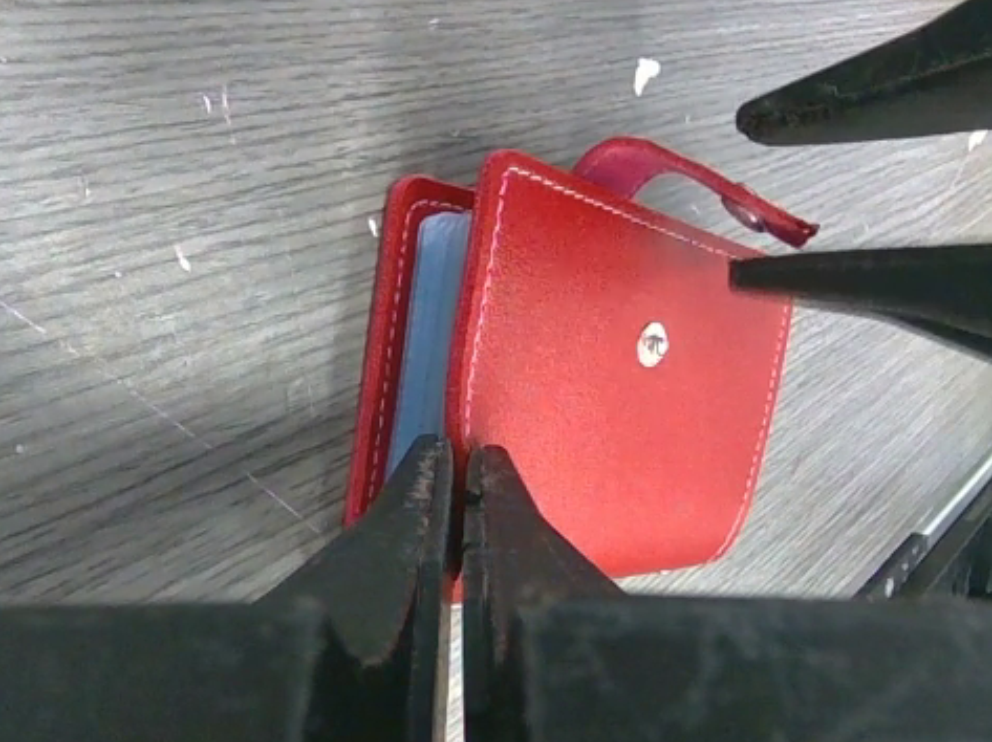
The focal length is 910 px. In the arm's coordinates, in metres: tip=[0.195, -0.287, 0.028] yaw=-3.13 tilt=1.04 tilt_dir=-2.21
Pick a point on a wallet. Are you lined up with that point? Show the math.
Wallet: at (569, 348)
Where the gripper would land if lowered vertically: (389, 450)
Gap right in the picture ≈ 0.021 m
Gap up in the picture ≈ 0.018 m
Picture right, in the arm's axes = (cos(yaw), sin(yaw)) = (cos(-3.13), sin(-3.13)) = (-1.000, -0.012)
Picture up, in the arm's axes = (-sin(yaw), cos(yaw)) = (0.012, -1.000)
Move = gap right × picture right + gap up × picture up = 0.021 × (-1.000, -0.012) + 0.018 × (0.012, -1.000) = (-0.021, -0.018) m
Target = tip + move = (0.195, -0.287) + (-0.021, -0.018) = (0.174, -0.305) m
Distance to move = √((-0.021)² + (-0.018)²) = 0.028 m
Lined up (within 0.02 m)? 0.028 ≥ 0.02, so no
